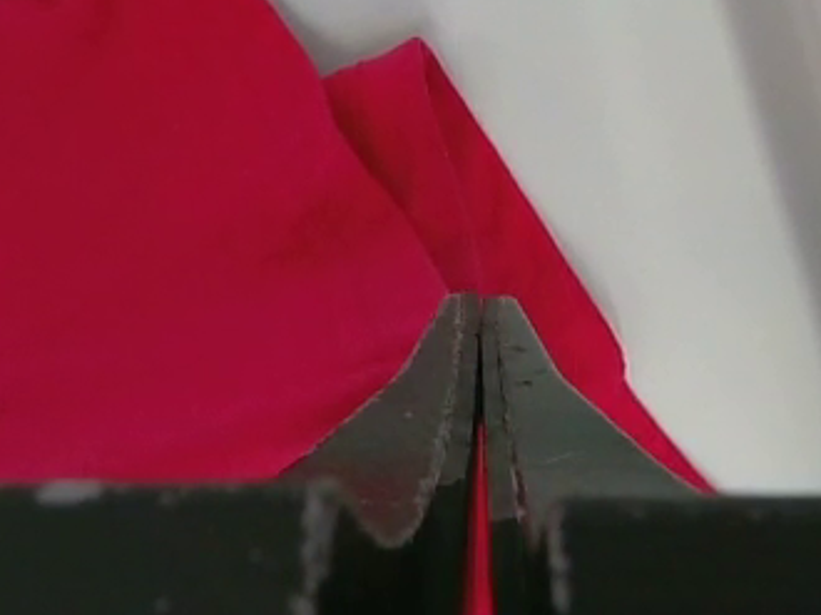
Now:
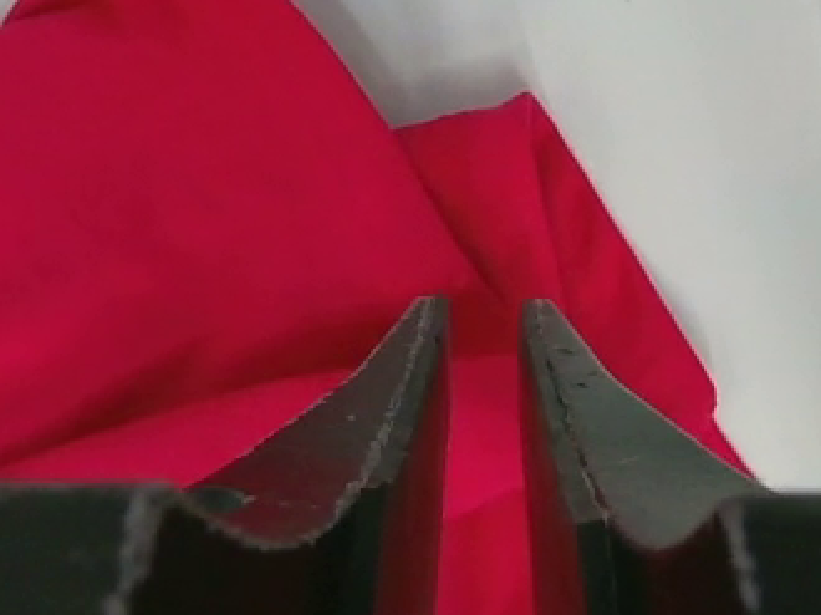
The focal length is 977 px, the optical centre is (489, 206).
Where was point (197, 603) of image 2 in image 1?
on the gripper
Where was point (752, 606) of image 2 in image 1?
on the gripper
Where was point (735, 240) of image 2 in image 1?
[637, 203]
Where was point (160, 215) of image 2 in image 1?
[101, 181]
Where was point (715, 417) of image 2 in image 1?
[626, 379]
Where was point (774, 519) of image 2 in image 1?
on the gripper
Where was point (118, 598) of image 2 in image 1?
on the gripper
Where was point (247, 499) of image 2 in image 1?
on the gripper
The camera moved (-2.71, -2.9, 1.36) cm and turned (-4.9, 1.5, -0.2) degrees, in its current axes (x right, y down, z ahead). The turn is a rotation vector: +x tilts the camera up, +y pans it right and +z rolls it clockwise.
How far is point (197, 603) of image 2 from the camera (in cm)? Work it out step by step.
Same point in image 1: it moves with the camera, so can't triangulate
Depth by eye: about 4.0 cm
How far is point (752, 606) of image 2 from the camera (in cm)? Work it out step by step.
Same point in image 1: it moves with the camera, so can't triangulate
Depth by eye: about 3.3 cm
